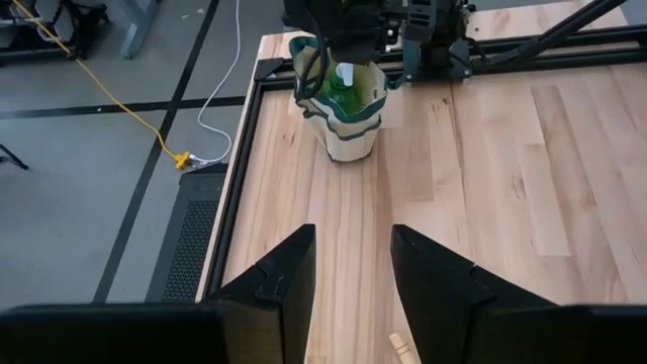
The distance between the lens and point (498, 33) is 67cm.
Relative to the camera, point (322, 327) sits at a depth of 47cm.
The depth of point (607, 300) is 42cm.
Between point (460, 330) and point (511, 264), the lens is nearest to point (460, 330).
